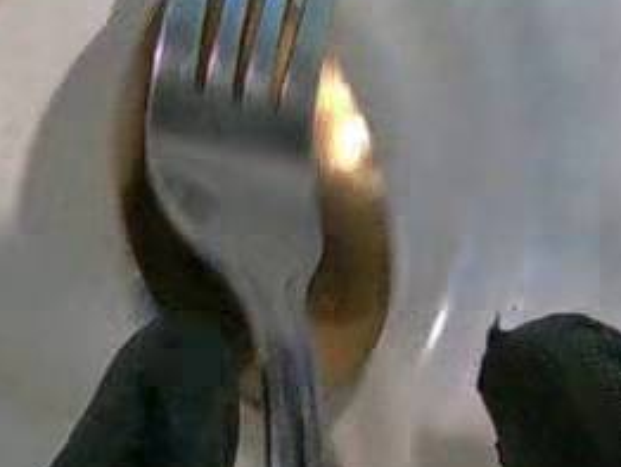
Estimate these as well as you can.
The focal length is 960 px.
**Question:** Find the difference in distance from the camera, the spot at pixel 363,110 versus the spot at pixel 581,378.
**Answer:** ~55 mm

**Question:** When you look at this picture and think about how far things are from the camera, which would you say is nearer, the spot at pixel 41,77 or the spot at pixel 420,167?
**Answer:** the spot at pixel 41,77

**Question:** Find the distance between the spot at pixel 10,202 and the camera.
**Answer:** ~116 mm

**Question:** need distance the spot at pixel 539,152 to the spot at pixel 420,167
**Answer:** ~18 mm

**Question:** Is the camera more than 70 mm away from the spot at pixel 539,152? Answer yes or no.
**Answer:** yes

